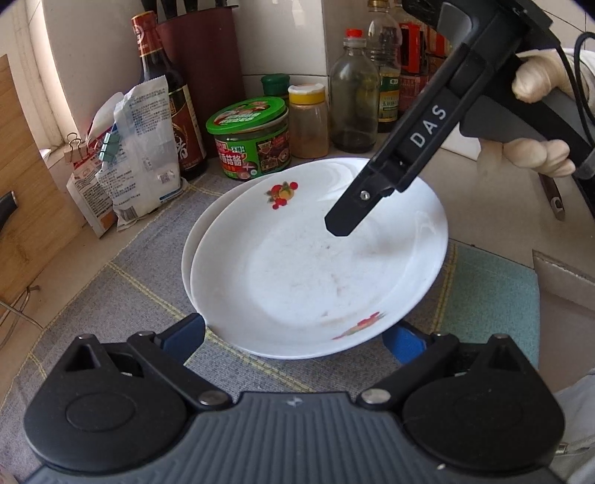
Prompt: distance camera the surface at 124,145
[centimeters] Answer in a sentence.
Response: Seen from the camera, the surface at 124,145 lies at a depth of 25.8 cm.

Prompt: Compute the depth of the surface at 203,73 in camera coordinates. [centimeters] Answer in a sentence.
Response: The distance from the camera to the surface at 203,73 comes out to 30.8 cm.

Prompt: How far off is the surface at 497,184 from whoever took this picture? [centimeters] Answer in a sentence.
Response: The surface at 497,184 is at a depth of 30.6 cm.

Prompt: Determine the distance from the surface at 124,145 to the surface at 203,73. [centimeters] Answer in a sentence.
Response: The distance of the surface at 124,145 from the surface at 203,73 is about 14.8 cm.

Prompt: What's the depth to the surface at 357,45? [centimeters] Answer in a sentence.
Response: The range from the camera to the surface at 357,45 is 26.6 cm.

